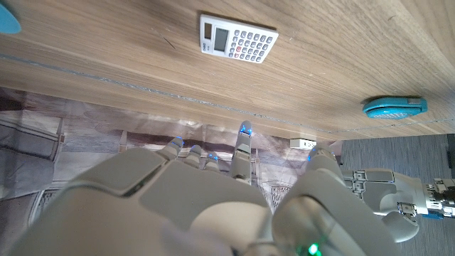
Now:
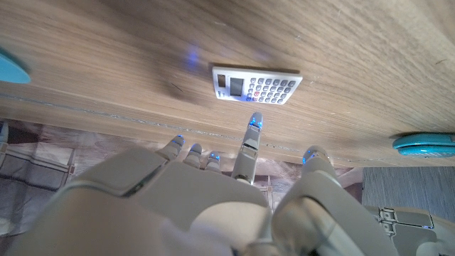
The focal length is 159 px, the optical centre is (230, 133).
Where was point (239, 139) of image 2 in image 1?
[228, 109]
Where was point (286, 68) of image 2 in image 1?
[268, 22]
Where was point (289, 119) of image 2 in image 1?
[274, 82]
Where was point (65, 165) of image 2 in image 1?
[54, 134]
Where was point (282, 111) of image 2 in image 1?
[266, 72]
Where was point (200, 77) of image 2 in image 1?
[191, 31]
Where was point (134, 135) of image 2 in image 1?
[124, 105]
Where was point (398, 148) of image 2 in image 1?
[366, 112]
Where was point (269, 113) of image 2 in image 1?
[255, 75]
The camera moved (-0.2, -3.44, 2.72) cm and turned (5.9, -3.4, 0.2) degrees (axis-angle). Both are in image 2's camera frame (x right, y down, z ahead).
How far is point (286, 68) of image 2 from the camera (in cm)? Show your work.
Same point in image 1: (268, 22)
Lens distortion: small, but non-square pixels can throw off triangulation
Depth by eye ≈ 14.6 cm
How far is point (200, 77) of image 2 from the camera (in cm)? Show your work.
Same point in image 1: (191, 31)
Lens distortion: small, but non-square pixels can throw off triangulation
Depth by eye ≈ 17.0 cm
